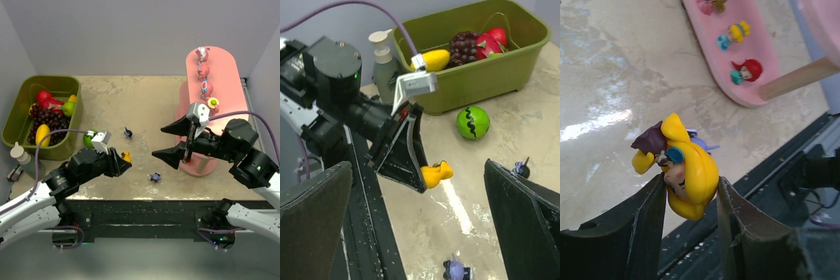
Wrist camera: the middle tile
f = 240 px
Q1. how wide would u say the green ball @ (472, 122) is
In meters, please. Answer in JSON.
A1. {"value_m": 0.079}

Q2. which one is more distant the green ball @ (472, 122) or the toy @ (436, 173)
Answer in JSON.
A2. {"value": "green ball"}

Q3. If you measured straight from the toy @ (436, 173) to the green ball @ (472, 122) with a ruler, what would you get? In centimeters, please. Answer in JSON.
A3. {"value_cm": 23.9}

